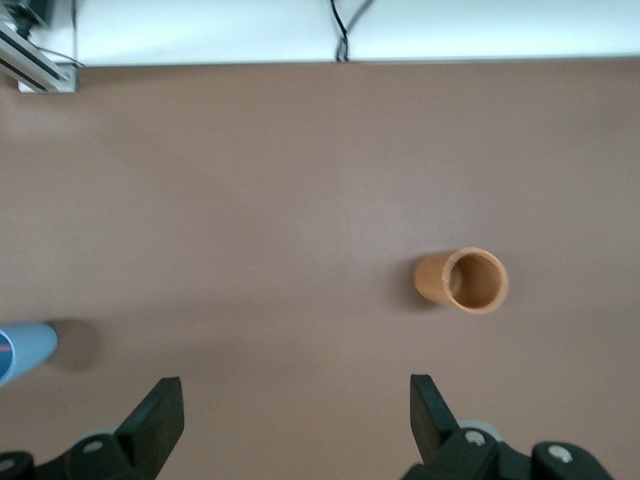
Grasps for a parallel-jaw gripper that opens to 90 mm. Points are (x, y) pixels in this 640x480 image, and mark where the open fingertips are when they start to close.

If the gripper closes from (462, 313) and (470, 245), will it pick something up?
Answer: Yes

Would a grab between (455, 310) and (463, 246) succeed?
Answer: Yes

